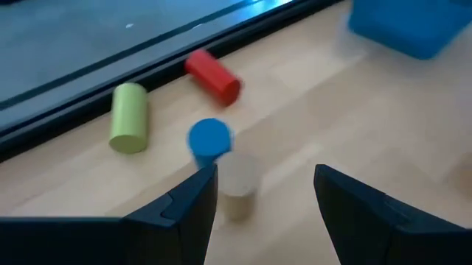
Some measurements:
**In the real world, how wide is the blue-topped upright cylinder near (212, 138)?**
Approximately 2.8 cm.

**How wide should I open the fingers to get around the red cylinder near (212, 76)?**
Approximately 3.1 cm.

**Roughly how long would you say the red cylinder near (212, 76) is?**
Approximately 6.7 cm.

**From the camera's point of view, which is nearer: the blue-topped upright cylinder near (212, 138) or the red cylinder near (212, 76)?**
The blue-topped upright cylinder.

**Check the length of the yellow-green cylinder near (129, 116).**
Approximately 6.7 cm.

